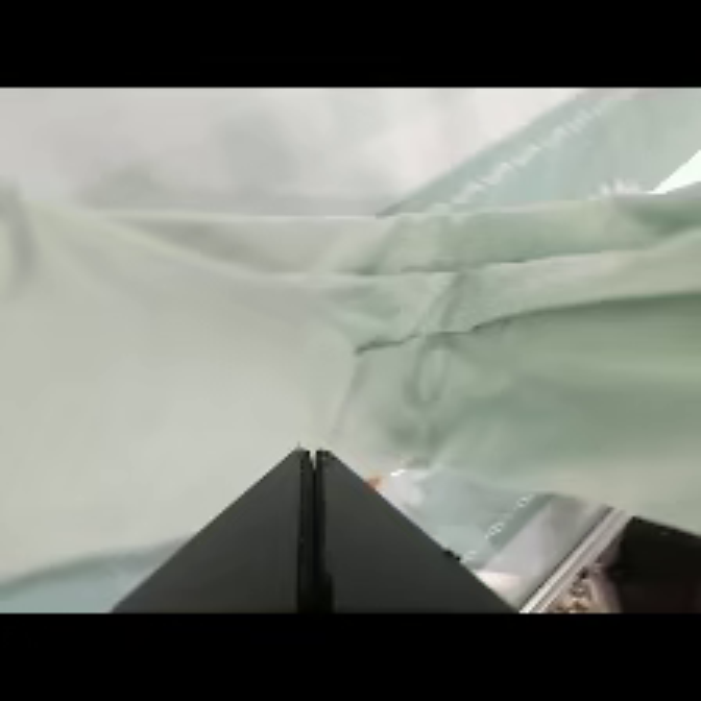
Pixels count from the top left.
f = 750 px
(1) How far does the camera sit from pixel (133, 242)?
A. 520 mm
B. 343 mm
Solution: B
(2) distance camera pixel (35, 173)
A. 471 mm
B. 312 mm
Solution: B
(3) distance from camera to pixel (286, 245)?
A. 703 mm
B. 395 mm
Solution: B
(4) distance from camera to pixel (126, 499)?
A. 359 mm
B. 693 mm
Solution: A
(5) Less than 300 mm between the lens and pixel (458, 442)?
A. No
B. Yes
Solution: A
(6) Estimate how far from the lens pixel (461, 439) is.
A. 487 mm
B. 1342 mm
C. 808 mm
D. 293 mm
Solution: A
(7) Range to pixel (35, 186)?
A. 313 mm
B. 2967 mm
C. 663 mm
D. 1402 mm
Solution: A
